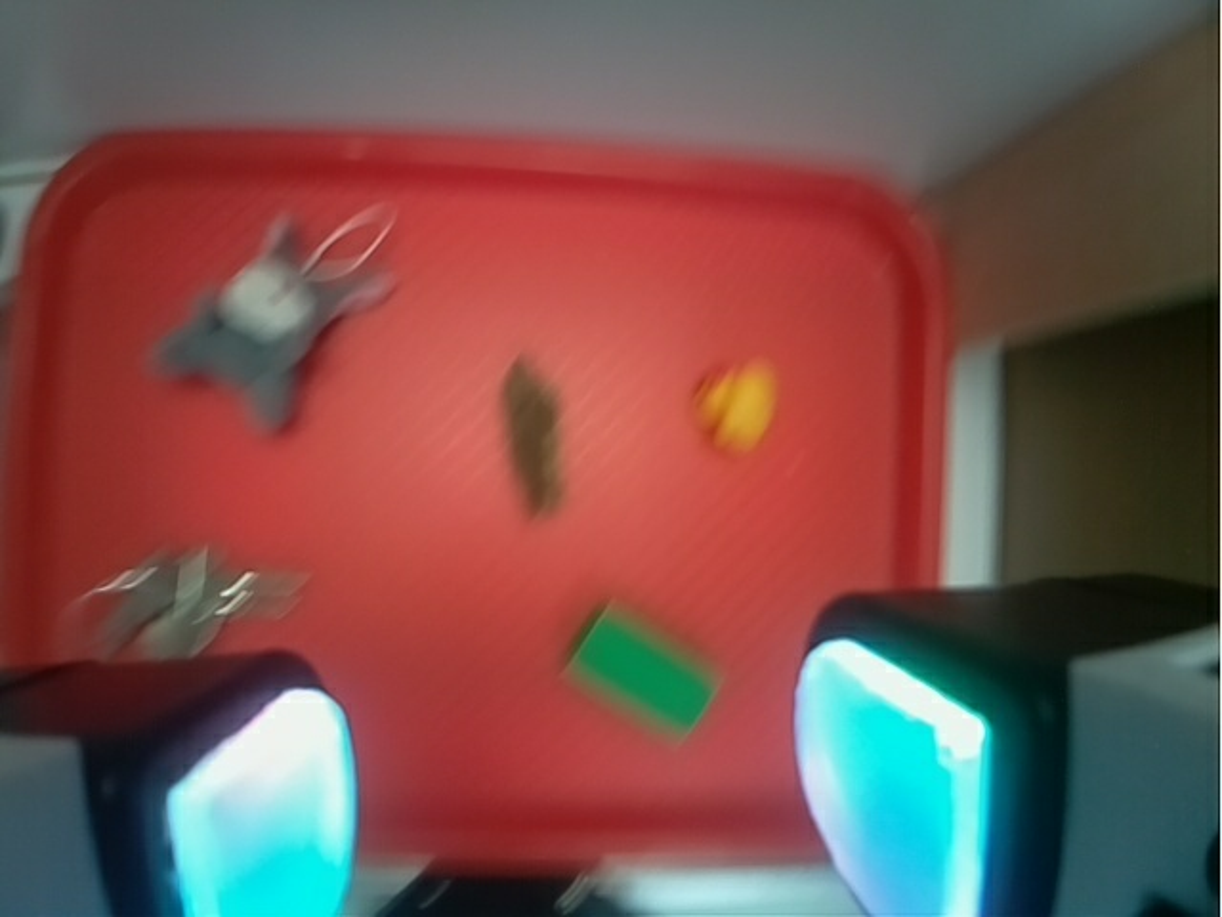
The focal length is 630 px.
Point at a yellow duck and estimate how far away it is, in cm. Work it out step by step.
Pixel: (736, 400)
Edge pixels: (736, 367), (736, 451)
Size in the image = 451 - 367 = 84 px
Actual size ≈ 3.7 cm
Distance = focal length · actual size / size in the image = 630 · 3.7 / 84 = 27.8 cm
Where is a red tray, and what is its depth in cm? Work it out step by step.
Pixel: (631, 268)
Edge pixels: (451, 858), (494, 141)
Size in the image = √((494 - 451)² + (858 - 141)²) = 718 px
Actual size ≈ 30.6 cm
Distance = focal length · actual size / size in the image = 630 · 30.6 / 718 = 26.8 cm
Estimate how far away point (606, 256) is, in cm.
27.8
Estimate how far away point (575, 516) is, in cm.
27.4
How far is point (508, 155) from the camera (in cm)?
26.7
